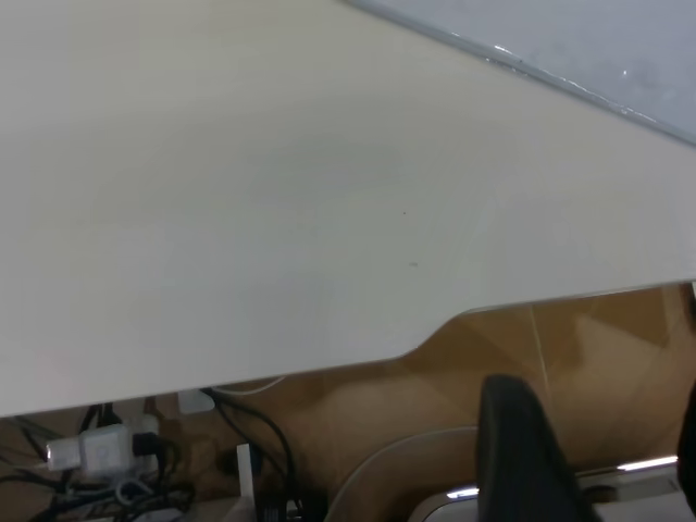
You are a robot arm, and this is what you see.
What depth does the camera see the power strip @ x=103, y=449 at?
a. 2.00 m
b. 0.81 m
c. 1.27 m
c. 1.27 m
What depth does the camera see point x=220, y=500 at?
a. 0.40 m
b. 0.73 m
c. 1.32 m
c. 1.32 m
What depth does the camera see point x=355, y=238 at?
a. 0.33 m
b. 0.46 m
b. 0.46 m
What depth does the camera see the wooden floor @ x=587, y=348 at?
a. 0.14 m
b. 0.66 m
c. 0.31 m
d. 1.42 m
d. 1.42 m
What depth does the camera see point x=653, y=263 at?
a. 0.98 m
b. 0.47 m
b. 0.47 m
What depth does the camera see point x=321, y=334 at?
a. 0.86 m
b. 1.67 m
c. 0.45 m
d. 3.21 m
c. 0.45 m
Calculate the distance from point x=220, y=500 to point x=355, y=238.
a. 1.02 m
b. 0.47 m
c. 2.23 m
a. 1.02 m
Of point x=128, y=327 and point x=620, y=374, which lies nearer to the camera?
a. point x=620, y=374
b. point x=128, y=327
b. point x=128, y=327
